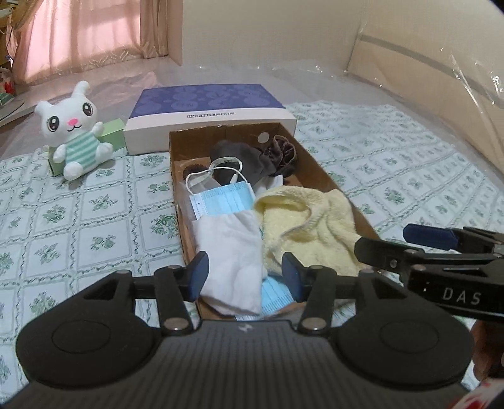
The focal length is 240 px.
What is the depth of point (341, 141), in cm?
53.3
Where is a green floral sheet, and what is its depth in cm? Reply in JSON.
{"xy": [94, 214], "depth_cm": 31.4}
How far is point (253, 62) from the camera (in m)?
1.21
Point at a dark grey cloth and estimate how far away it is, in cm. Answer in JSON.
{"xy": [243, 157], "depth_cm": 36.0}
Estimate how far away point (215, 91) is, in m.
0.57
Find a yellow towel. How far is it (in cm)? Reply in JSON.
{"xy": [312, 226], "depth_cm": 25.7}
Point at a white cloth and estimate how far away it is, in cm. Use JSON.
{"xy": [233, 245], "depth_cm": 25.2}
